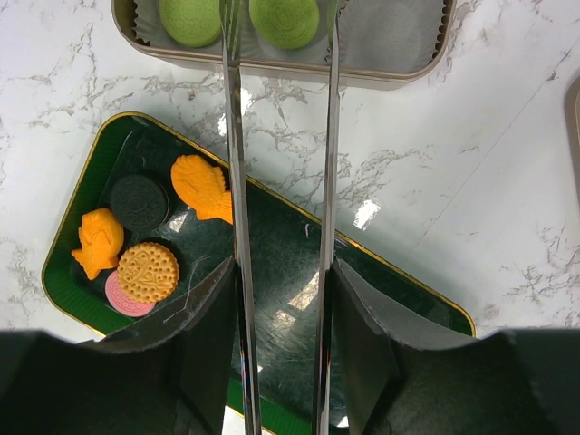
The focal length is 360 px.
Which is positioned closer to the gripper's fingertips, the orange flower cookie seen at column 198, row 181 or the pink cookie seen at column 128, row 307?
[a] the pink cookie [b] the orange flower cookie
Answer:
[b] the orange flower cookie
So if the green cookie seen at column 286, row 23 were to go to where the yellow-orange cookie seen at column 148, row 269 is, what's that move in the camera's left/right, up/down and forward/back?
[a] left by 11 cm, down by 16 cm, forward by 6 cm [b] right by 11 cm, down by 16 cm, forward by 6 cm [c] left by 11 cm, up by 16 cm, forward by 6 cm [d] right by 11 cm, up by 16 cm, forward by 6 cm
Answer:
[a] left by 11 cm, down by 16 cm, forward by 6 cm
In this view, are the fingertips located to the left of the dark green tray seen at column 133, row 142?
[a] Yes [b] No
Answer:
[b] No
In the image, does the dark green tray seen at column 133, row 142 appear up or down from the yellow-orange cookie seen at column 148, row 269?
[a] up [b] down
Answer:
[a] up
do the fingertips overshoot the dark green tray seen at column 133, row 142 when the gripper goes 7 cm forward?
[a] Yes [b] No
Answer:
[b] No
